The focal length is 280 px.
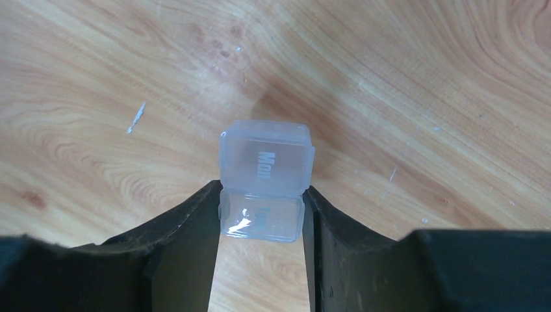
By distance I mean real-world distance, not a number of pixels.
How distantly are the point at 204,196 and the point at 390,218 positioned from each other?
110 millimetres

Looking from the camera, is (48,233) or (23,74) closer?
(23,74)

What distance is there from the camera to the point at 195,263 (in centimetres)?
9.9

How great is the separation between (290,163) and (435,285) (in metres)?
0.091

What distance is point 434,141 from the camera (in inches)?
5.55

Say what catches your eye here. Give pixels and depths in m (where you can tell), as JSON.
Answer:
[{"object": "wooden desk", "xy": [423, 78], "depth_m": 0.129}, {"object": "small clear container", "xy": [265, 159]}]

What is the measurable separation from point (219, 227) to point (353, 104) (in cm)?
8.9

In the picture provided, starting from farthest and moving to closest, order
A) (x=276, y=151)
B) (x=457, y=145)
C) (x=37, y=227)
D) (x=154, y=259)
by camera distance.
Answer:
1. (x=37, y=227)
2. (x=457, y=145)
3. (x=276, y=151)
4. (x=154, y=259)

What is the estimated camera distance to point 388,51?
0.412 ft

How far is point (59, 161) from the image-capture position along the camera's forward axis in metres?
0.171

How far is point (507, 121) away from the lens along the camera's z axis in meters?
0.133

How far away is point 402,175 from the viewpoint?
15.1 cm

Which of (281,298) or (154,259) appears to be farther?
(281,298)

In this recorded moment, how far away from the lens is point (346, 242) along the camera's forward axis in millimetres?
69

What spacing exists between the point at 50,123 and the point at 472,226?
252 millimetres

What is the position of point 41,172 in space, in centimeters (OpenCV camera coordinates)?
(-14.8, 1.2, 17.6)

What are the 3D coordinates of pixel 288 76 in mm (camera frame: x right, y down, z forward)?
(7, -38, 135)

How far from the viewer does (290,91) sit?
13.8cm
